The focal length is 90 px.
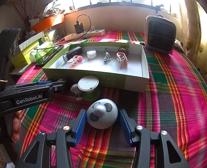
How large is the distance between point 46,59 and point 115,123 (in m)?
0.344

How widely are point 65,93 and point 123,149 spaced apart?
14.6 cm

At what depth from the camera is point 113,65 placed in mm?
208

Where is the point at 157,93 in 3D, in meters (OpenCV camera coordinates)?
(0.105, 0.016, 0.142)

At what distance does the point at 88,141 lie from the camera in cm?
9.9

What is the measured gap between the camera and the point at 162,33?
7.82 inches

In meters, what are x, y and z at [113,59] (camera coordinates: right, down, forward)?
(0.027, -0.066, 0.226)

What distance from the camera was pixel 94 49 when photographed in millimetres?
265

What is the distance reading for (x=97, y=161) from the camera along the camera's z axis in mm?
78

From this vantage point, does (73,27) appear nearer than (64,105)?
No

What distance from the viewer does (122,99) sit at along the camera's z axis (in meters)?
0.142

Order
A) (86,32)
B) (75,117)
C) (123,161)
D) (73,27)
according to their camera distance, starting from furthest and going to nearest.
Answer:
1. (73,27)
2. (86,32)
3. (75,117)
4. (123,161)

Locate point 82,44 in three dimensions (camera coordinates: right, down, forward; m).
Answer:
(-0.071, -0.134, 0.264)

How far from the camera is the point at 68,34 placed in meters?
0.597

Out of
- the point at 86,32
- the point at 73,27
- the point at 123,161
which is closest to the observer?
the point at 123,161

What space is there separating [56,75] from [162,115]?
232 millimetres

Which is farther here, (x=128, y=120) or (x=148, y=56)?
(x=148, y=56)

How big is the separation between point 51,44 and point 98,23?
0.356 meters

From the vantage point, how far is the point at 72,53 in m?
0.239

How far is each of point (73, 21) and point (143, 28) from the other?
0.507 m

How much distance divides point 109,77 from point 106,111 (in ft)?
0.184

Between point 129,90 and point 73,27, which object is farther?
point 73,27

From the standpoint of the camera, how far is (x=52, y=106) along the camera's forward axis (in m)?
0.145
